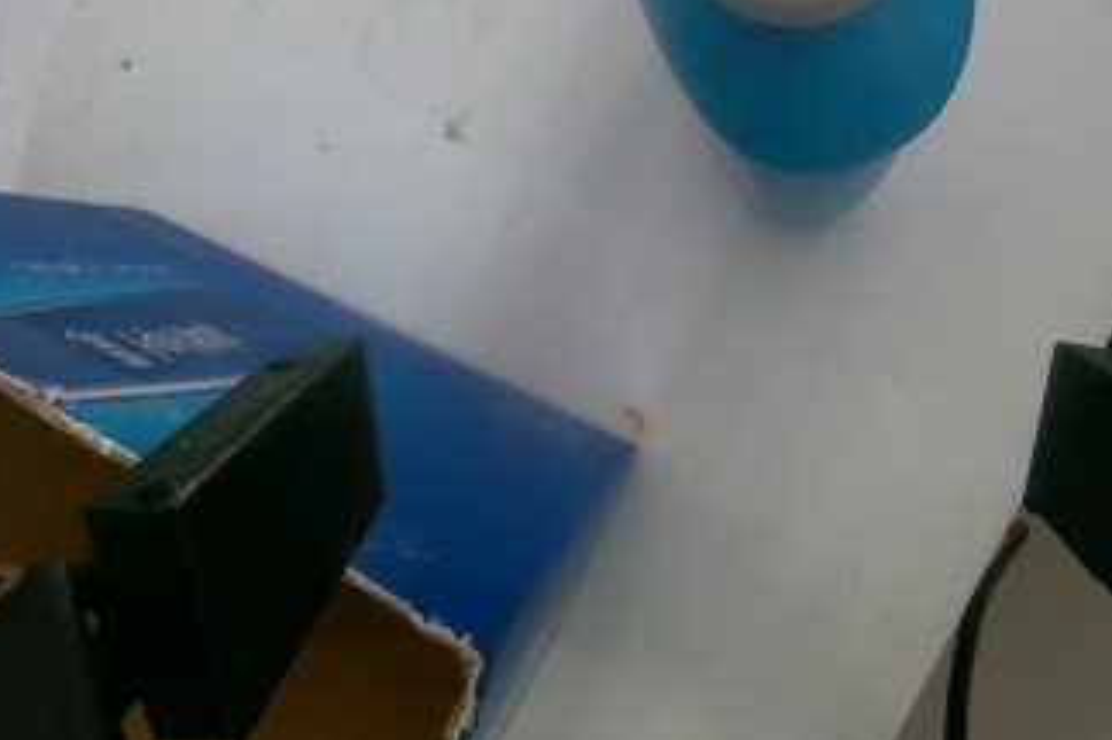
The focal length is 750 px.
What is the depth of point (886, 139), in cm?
12.4
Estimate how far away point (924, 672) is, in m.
0.289
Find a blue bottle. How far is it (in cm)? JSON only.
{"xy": [803, 39], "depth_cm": 10.7}
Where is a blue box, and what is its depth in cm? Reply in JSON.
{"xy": [469, 466], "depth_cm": 21.8}
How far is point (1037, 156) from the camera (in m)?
0.262
